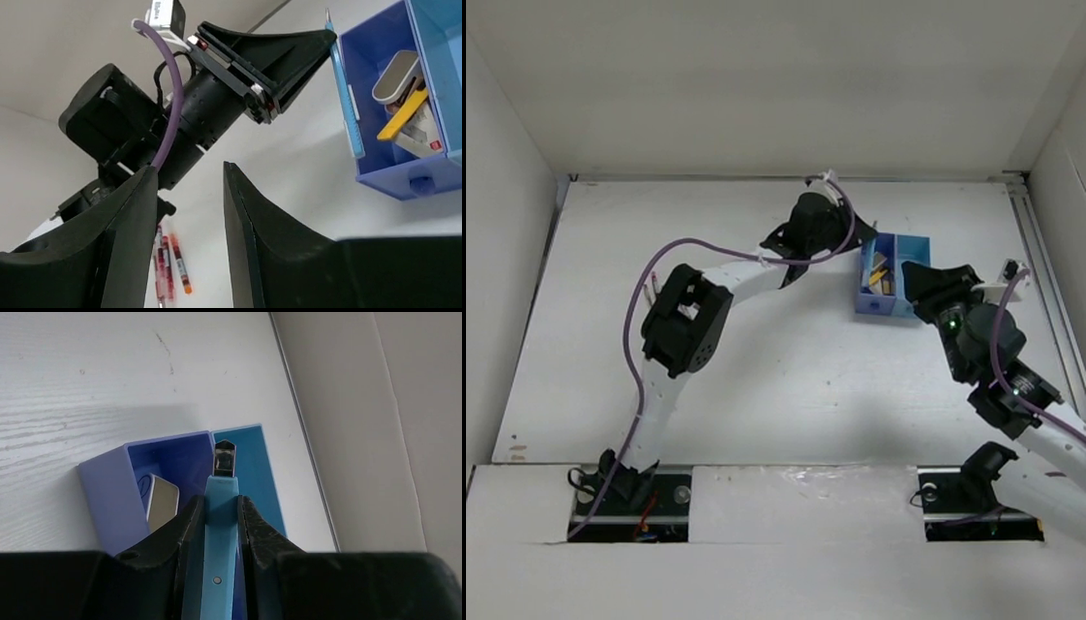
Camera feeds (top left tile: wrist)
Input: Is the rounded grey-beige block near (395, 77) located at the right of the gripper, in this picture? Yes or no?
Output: yes
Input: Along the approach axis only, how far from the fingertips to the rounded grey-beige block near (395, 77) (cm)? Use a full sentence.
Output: Looking down the gripper's axis, the fingertips are behind the rounded grey-beige block near (395, 77) by 18.8 cm.
